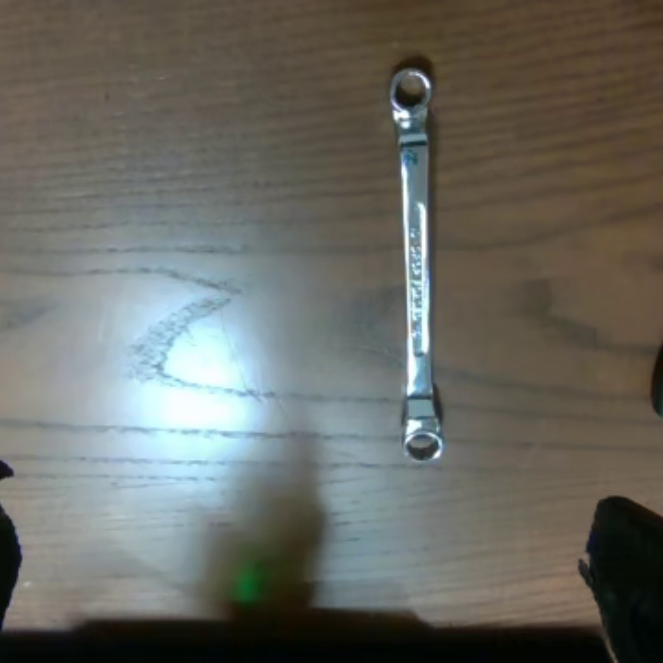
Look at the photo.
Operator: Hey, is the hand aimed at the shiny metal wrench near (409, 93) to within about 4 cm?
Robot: No
